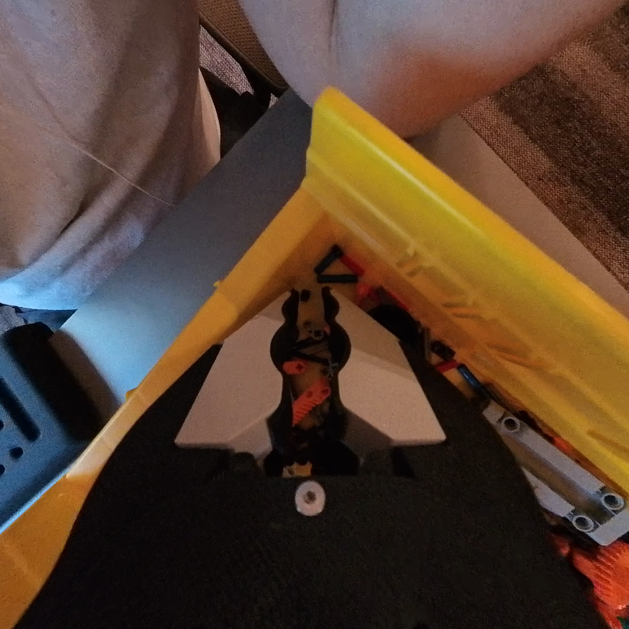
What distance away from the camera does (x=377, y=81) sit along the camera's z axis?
0.308 feet

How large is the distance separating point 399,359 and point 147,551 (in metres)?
0.075

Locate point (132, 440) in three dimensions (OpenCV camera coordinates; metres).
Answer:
(-0.044, 0.031, 0.064)

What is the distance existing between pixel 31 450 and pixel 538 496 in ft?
1.001

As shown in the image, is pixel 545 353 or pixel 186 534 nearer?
pixel 186 534

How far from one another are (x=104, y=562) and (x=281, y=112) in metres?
0.206

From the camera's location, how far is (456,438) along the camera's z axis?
0.064m

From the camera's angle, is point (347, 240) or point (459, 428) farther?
point (347, 240)

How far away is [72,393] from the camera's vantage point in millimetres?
191

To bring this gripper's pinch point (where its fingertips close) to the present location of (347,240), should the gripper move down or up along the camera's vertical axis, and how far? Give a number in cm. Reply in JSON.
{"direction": "up", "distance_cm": 2.2}

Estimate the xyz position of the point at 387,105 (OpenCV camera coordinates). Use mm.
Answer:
(28, -80, 101)

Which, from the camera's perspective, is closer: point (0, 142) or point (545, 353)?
point (545, 353)

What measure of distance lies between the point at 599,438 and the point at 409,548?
9.6 cm

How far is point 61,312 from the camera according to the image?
319 mm

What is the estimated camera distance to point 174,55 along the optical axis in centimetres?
14.8

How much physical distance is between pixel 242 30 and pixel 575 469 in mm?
417

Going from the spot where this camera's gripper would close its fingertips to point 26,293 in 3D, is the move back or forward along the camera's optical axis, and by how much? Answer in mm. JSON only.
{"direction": "forward", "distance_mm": 59}

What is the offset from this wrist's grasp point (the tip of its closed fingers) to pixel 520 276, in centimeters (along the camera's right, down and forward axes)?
(4.6, 0.5, -9.6)

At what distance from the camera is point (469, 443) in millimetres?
63

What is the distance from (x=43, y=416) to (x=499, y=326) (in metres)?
0.267

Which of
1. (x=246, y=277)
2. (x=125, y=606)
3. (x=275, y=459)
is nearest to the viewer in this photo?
(x=125, y=606)

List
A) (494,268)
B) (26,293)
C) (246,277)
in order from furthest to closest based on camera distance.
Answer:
(26,293) → (246,277) → (494,268)

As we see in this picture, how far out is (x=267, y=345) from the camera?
0.309ft

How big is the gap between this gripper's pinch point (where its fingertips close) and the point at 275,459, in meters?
0.105

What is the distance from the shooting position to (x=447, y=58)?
76 mm

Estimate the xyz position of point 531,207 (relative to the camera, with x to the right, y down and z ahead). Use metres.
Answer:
(0.116, -0.057, 0.141)

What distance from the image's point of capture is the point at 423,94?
9.2 cm
